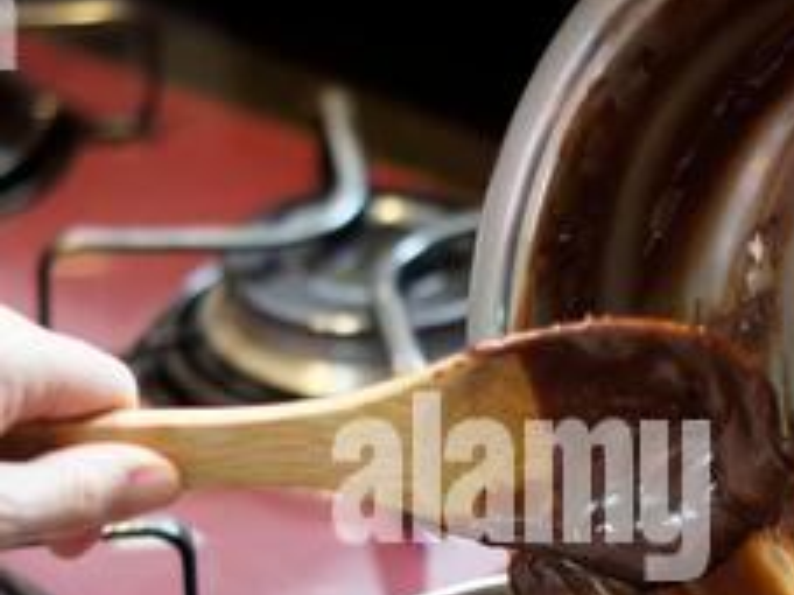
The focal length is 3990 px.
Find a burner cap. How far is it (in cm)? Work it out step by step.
Pixel: (306, 316)
Opposite edges: (141, 372), (470, 257)
Apparent size = √((470 - 141)² + (372 - 257)²) = 349 px
True size ≈ 10.6 cm
Depth = focal length × true size / apparent size = 3990 × 10.6 / 349 = 121.2 cm
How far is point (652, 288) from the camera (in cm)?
103.1
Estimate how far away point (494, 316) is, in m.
0.990
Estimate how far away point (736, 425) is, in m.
0.972
